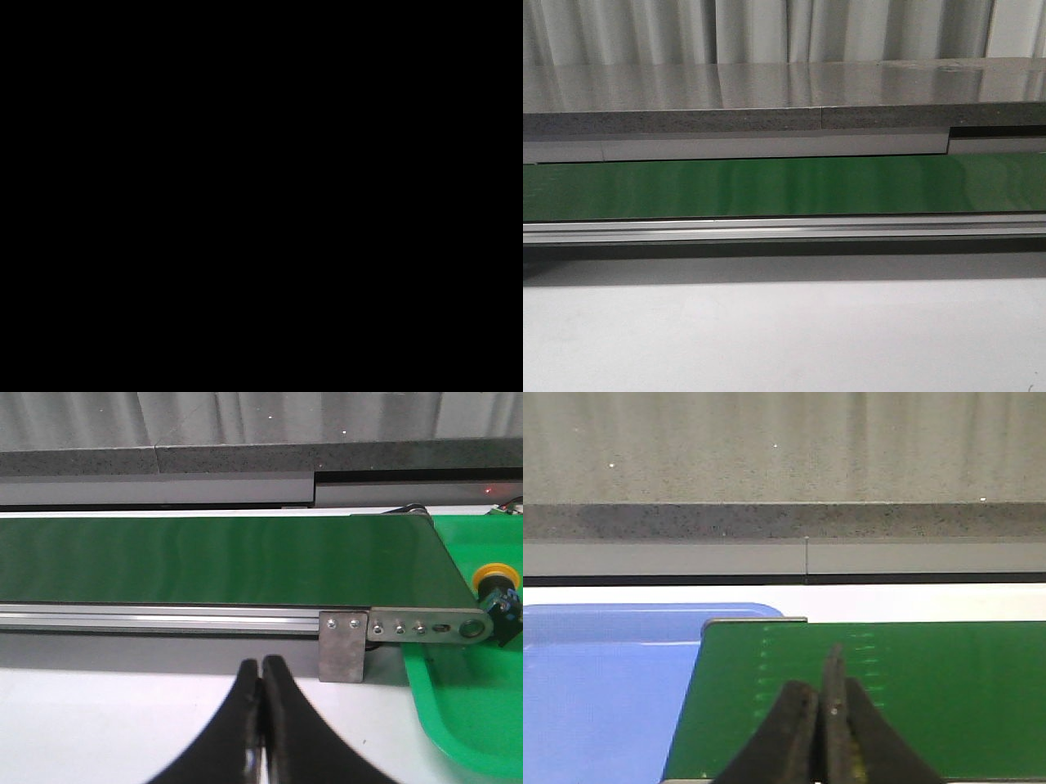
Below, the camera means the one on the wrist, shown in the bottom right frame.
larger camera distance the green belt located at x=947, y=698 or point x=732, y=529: Point x=732, y=529
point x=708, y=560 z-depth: 61cm
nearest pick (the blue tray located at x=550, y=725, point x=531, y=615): The blue tray located at x=550, y=725
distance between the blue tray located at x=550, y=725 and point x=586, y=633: 11cm
